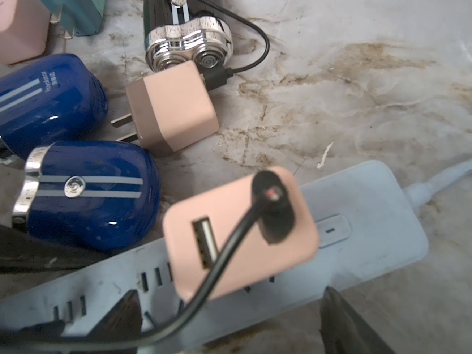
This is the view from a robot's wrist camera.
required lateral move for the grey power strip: right
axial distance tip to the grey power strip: 0.019 meters
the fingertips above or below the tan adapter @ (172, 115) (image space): below
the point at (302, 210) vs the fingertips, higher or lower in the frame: higher
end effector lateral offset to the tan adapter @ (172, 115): left: 0.033 meters
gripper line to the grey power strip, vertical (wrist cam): up: 0.018 meters
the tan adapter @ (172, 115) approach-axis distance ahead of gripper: 0.067 meters
